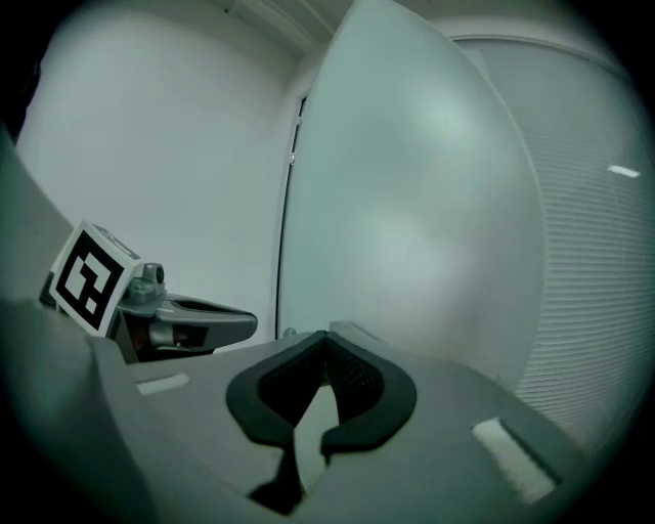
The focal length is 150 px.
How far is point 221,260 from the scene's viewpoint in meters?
0.63

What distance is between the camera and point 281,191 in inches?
31.49

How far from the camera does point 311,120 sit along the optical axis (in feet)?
2.43

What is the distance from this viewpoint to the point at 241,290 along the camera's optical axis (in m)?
0.69

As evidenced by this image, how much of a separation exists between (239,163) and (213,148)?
6.04 inches

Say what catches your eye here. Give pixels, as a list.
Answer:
- glass door (409, 204)

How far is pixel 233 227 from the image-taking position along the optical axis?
664mm

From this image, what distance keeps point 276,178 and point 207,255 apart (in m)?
0.54

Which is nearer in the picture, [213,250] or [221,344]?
[221,344]

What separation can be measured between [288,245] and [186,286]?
50.7cm

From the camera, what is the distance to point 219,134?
55.8cm

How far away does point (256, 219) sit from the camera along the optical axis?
737mm

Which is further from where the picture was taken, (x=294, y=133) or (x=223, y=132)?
(x=294, y=133)

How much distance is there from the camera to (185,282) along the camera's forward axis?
0.52 meters

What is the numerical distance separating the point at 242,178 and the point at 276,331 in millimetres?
827

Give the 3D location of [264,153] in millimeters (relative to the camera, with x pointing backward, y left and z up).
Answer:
(-735, 357, 594)

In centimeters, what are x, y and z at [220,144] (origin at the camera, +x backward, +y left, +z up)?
(-57.1, 53.3, 56.6)

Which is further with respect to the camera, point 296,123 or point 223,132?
point 296,123
